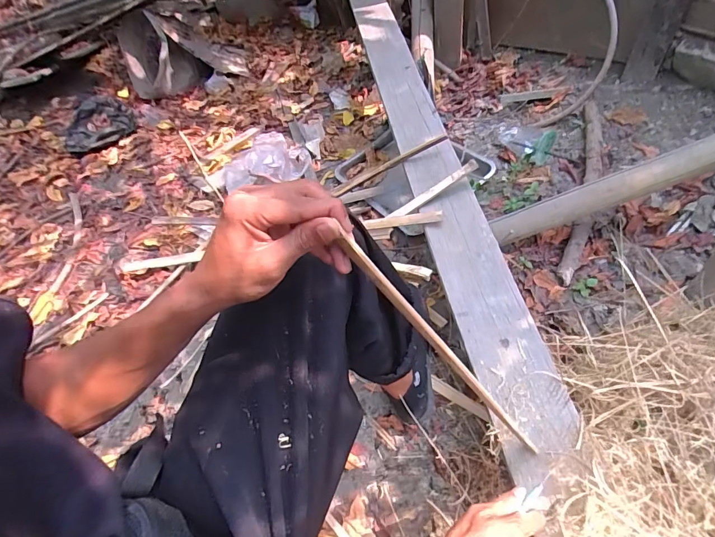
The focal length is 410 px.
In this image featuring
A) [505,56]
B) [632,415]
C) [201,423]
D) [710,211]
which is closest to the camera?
[201,423]

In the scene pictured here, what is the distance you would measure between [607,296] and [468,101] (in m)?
0.80

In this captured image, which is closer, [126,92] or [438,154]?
[438,154]

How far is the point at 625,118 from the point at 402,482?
41.33 inches

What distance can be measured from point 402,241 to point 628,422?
0.60 metres

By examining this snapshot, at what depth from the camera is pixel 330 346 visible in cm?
37.0

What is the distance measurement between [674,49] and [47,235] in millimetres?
1852

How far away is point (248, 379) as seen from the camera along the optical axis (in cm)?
36.3

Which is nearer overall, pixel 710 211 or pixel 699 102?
pixel 710 211

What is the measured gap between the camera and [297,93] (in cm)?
172.4

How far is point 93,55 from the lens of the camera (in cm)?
229.2

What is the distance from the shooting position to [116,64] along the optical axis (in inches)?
89.18

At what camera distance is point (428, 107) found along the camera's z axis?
98.1 centimetres

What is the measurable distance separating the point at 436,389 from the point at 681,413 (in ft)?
1.24

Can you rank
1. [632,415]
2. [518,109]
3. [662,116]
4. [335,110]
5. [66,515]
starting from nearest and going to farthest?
[66,515] < [632,415] < [662,116] < [518,109] < [335,110]

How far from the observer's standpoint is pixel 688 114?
3.243 feet

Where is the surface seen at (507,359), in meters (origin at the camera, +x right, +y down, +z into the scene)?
(0.222, 0.134, 0.590)

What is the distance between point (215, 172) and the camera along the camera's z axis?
4.677 ft

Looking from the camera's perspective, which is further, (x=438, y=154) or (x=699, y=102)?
(x=699, y=102)

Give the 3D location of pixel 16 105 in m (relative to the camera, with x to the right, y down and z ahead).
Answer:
(-1.475, -0.708, 1.855)

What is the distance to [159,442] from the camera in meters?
0.39

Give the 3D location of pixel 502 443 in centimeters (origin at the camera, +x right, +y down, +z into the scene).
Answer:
(19.3, 23.1, 53.0)

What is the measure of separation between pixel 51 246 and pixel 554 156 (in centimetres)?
146.1
